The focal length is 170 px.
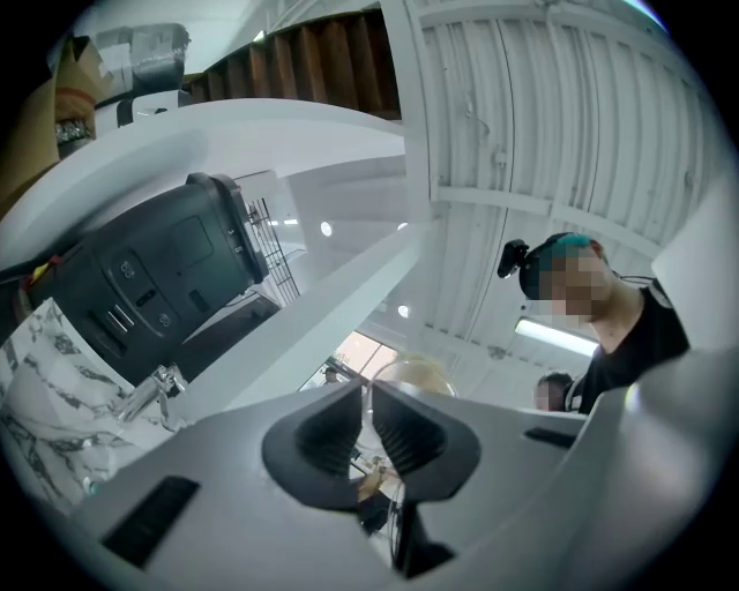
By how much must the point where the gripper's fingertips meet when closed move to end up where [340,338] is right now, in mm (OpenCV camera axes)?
(-131, 147, 678)

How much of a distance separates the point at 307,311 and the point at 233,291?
1.181 ft

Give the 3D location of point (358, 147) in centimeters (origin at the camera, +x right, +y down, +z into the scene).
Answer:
(-7.6, -140.4, 135.3)

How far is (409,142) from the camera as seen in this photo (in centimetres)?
112.1

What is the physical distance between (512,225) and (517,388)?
2.56m

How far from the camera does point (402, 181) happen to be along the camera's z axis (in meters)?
2.95

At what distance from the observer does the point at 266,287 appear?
18.208 feet

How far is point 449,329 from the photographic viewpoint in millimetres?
2341

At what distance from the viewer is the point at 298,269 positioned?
6458mm

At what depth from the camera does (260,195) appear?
5.069 feet

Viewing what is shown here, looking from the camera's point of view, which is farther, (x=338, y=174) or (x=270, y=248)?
(x=270, y=248)

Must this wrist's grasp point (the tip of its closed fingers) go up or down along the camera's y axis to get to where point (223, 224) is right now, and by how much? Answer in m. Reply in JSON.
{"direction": "up", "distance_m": 0.324}

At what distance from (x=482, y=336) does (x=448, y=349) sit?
568 millimetres

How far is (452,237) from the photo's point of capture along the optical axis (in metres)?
1.64

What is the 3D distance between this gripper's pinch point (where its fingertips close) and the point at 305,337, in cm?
56.3

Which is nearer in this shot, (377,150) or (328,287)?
(328,287)

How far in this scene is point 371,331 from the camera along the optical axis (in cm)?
629.9

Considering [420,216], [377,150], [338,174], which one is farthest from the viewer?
[338,174]

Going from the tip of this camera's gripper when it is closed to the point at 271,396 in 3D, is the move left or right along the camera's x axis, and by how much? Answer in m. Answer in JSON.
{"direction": "left", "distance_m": 0.351}

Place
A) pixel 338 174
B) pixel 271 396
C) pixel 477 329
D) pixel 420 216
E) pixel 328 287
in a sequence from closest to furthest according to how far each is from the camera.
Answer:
pixel 271 396
pixel 328 287
pixel 420 216
pixel 477 329
pixel 338 174

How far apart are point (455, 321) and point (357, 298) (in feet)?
6.21

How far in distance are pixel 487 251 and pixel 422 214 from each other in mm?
753

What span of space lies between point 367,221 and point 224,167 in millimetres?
3404

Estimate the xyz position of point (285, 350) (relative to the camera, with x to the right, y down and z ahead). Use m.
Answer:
(-0.281, 0.191, 0.560)

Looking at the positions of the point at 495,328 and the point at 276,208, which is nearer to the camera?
the point at 495,328

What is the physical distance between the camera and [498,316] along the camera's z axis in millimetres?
1769

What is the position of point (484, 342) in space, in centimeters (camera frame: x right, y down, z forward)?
(160.8, 64.0, 208.0)
